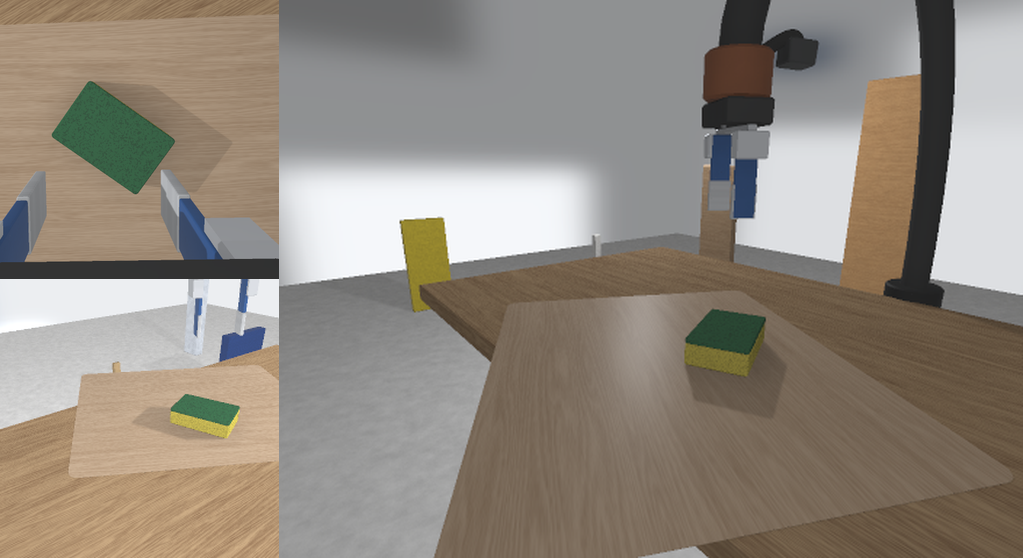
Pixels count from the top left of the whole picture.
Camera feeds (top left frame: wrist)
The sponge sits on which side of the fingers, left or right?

right

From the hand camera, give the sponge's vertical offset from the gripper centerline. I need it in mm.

4 up

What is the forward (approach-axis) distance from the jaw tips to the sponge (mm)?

133

